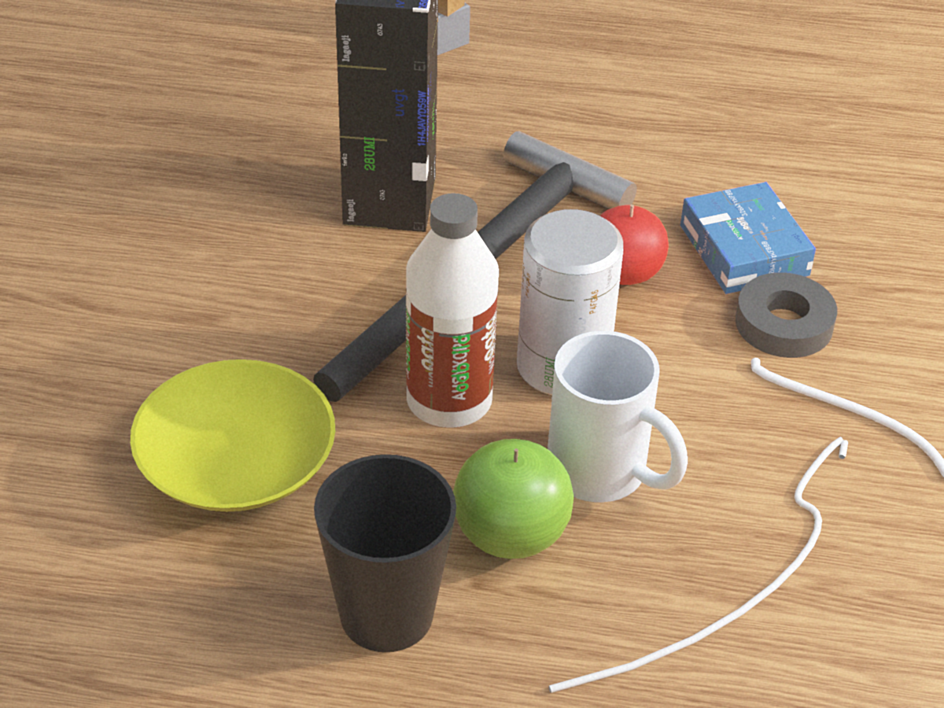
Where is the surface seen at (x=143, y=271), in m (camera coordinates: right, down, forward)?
(-0.247, -0.062, 1.288)

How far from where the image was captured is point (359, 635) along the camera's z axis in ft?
3.397

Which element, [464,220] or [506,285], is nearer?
[464,220]

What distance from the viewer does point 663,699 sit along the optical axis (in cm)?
102.4

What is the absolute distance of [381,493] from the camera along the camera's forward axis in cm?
103.7

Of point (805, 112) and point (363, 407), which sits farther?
point (805, 112)

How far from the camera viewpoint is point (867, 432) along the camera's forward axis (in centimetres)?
118.7

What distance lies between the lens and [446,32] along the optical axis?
148.9cm

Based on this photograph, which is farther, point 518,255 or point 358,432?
point 518,255

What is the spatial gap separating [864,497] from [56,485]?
537 millimetres

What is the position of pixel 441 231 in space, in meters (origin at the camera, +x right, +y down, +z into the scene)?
(-0.019, -0.077, 1.080)

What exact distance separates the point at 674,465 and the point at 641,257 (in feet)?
0.720

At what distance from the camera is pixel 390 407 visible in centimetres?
119.2

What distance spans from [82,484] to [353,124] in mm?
333

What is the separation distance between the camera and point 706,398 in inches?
47.50

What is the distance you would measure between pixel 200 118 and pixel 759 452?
0.560m

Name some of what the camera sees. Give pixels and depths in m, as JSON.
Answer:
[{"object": "can", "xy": [565, 288], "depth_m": 1.128}, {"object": "bottle", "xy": [451, 318], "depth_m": 1.108}]

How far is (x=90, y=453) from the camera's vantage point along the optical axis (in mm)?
1154
